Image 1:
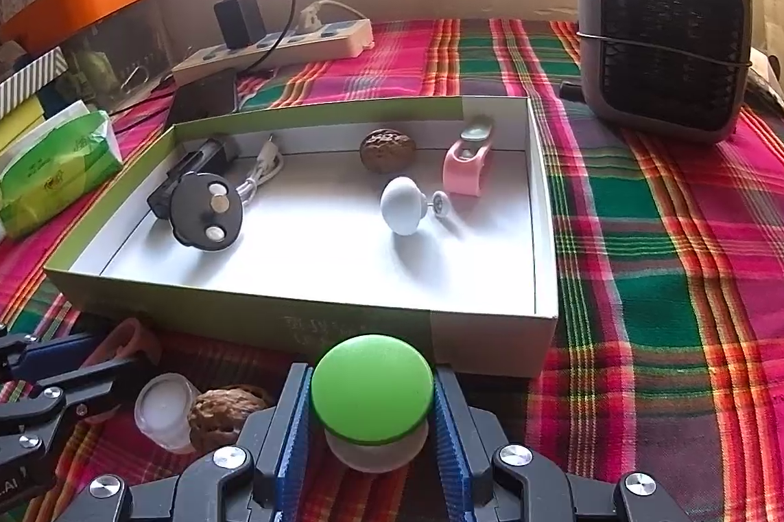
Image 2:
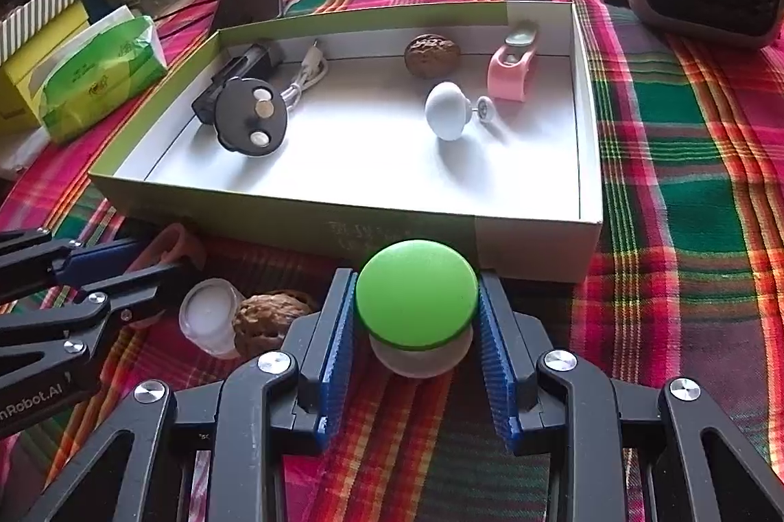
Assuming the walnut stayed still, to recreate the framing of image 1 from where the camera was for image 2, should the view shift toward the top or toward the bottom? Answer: toward the top
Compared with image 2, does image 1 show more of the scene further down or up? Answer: up
